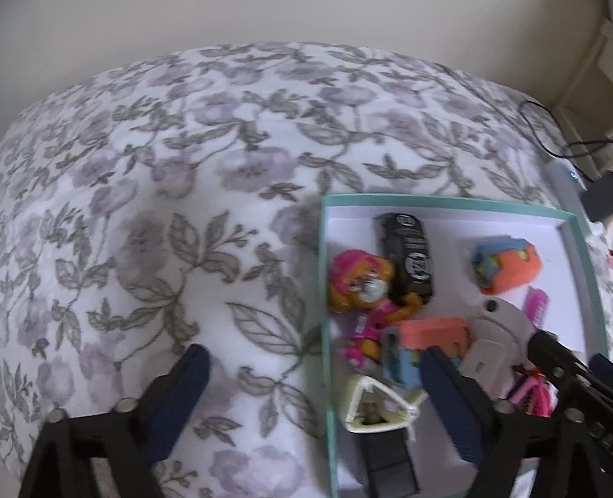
**Question:** Which is further off, point <284, 459> or the floral cloth near <160, 201>? Use a full sentence.
**Answer:** Of point <284, 459> and the floral cloth near <160, 201>, the more distant from the viewpoint is the floral cloth near <160, 201>.

**Question:** Which is further off, point <109, 107> or point <245, 229>? Use a full sentence.
**Answer:** Of point <109, 107> and point <245, 229>, the more distant from the viewpoint is point <109, 107>.

**Question:** Which is further off, point <370, 396> or point <153, 189>? Use a full sentence.
**Answer:** Of point <370, 396> and point <153, 189>, the more distant from the viewpoint is point <153, 189>.

**Question:** Which is further off, point <358, 466> or point <104, 384>? Use a full sentence.
**Answer:** Of point <358, 466> and point <104, 384>, the more distant from the viewpoint is point <104, 384>.

**Question:** What's the as-the-crow-flies distance from point <358, 466> to the floral cloth near <160, 201>? Use a full sentence.
**Answer:** The actual distance between point <358, 466> and the floral cloth near <160, 201> is close to 27.0cm.

